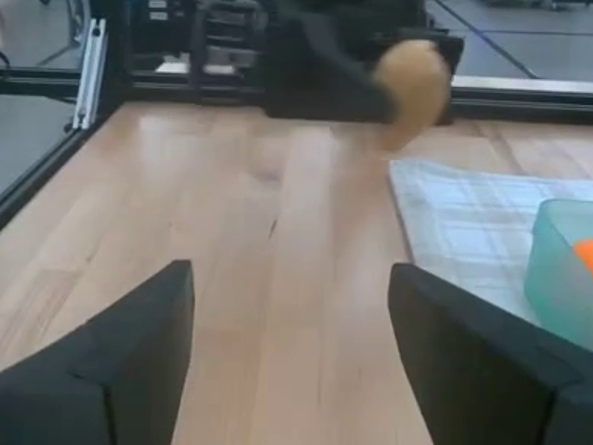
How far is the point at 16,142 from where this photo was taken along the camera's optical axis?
7.873 feet

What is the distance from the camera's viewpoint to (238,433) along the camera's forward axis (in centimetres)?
26.6

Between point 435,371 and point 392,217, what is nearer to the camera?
point 435,371

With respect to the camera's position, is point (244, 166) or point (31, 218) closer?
point (31, 218)

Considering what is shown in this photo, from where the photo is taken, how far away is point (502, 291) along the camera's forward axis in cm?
36.8

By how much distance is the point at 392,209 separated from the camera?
465 millimetres

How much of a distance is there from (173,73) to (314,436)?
561 millimetres

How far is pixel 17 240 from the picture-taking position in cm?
38.6

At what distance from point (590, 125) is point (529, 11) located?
205.65 inches

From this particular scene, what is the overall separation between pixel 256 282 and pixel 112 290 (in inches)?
4.17

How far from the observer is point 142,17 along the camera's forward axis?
632mm

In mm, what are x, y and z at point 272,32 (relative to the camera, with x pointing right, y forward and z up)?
(-14, 280, 109)

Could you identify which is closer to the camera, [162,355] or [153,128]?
[162,355]

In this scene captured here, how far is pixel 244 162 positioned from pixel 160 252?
0.572 feet

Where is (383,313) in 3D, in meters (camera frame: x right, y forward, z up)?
(0.059, 0.355, -0.063)

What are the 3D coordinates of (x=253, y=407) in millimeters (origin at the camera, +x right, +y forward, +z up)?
(-25, 282, -105)

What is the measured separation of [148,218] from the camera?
426 mm

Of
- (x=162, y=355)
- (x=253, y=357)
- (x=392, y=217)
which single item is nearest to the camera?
(x=162, y=355)

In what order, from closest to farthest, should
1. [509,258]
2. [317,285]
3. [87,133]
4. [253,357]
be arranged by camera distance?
[253,357]
[317,285]
[509,258]
[87,133]

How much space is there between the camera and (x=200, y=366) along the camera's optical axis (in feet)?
0.995

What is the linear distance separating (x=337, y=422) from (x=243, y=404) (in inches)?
2.11

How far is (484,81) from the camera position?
76.6cm

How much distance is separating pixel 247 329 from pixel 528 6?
5843 millimetres
